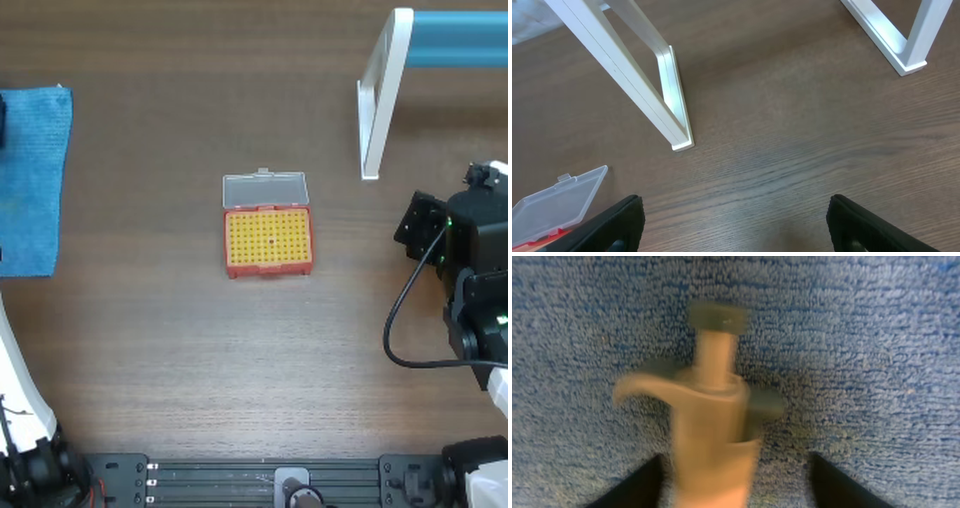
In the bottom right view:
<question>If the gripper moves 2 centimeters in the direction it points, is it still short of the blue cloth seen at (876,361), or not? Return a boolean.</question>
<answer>False</answer>
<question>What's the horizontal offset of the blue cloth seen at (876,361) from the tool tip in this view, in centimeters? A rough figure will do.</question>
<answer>5 centimeters to the right.</answer>
